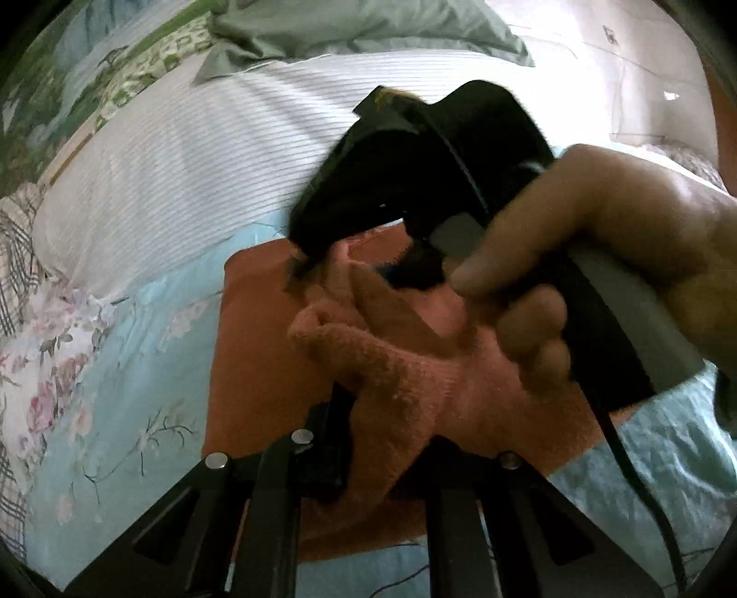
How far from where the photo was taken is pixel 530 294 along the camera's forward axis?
7.6cm

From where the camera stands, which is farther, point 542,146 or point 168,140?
point 168,140

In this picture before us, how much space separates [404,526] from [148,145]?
547 millimetres

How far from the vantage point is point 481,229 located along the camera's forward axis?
0.100 meters

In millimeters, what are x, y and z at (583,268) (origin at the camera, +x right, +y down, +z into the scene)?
(66, -13, 67)

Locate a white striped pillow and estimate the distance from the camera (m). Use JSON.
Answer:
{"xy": [184, 152], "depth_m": 0.330}

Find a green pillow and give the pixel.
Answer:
[346, 32]

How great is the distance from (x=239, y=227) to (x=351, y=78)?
305 mm

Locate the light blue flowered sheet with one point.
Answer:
[137,460]

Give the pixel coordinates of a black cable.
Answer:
(635, 474)

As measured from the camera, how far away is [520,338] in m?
0.078

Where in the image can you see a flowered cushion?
[50,349]

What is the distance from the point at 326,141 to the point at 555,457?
46.1cm

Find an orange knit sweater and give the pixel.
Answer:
(262, 368)

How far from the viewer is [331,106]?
0.358 meters

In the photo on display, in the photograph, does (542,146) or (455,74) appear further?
(455,74)

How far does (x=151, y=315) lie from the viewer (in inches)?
13.73

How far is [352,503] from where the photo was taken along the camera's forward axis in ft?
0.251

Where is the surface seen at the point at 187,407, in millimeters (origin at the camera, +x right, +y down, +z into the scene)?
(-161, 89, 213)

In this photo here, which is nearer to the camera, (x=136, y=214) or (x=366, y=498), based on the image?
(x=366, y=498)

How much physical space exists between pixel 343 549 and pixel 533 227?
0.136 meters

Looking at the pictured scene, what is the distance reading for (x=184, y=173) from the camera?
35.1cm

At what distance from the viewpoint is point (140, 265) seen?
0.405 metres
